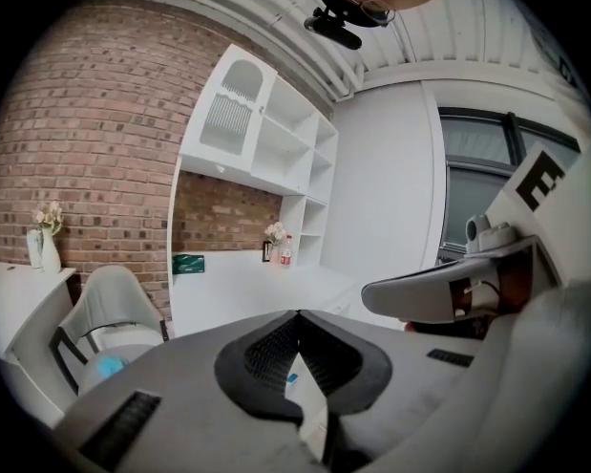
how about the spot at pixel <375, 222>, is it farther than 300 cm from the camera No
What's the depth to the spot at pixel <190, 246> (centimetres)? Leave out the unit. 75.4
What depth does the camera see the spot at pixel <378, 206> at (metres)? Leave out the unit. 1.158
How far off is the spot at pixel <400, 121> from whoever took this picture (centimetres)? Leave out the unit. 95.2
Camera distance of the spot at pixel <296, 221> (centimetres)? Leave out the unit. 97.3
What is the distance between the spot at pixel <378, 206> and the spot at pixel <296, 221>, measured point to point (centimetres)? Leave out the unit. 77.1
